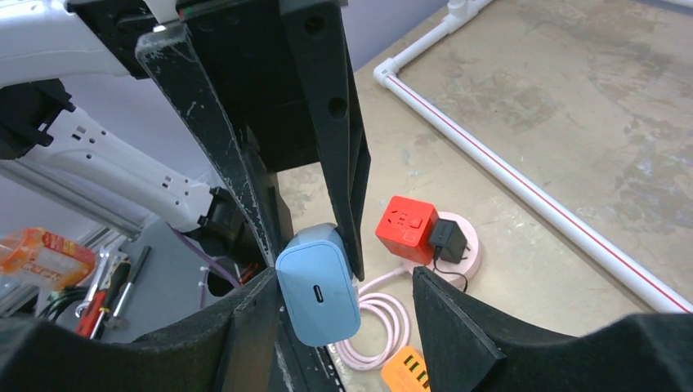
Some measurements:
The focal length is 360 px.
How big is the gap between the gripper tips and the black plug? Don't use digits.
Two hundred seventy-eight millimetres.
